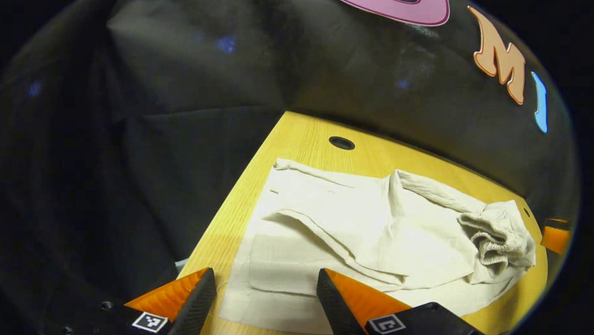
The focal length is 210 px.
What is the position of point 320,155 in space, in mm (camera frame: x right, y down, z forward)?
(43, -26, 377)

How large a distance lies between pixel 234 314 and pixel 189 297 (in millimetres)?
60

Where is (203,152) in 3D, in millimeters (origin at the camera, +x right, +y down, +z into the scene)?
(-241, -49, 499)

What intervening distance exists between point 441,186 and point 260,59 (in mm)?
476

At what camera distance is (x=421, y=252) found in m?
0.20

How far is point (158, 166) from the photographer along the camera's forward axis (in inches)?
17.96

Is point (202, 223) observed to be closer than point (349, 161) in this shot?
No

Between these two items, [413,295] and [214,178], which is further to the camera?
[214,178]

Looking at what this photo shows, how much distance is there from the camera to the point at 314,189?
27.7 cm

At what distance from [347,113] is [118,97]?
556 millimetres

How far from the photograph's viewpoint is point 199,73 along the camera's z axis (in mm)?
384

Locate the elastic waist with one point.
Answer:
(496, 240)

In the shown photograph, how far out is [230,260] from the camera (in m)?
0.16

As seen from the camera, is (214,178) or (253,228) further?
(214,178)

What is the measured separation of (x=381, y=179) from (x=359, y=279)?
0.20 m

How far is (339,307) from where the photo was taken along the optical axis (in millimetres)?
88

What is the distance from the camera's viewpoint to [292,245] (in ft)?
0.62

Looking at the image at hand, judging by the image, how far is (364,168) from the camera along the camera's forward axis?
36.4cm
